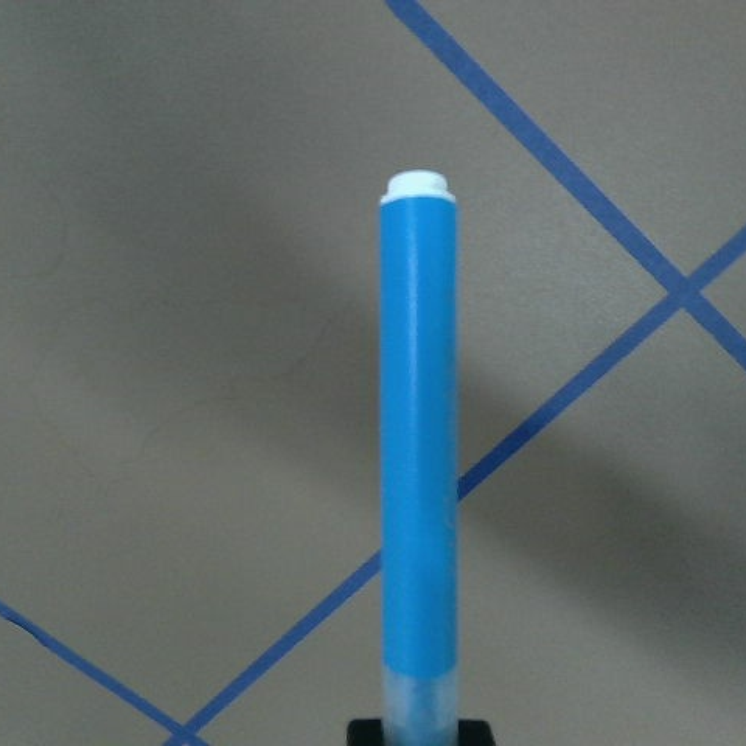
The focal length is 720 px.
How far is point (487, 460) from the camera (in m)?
0.38
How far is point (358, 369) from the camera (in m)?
0.36
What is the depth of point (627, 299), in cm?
34.5
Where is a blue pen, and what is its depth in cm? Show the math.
Pixel: (415, 205)
Edge pixels: (381, 458), (456, 458)
Size in the image = 456 - 381 = 75 px
Actual size: about 1.3 cm
Depth = focal length * actual size / size in the image = 720 * 1.3 / 75 = 12.5 cm
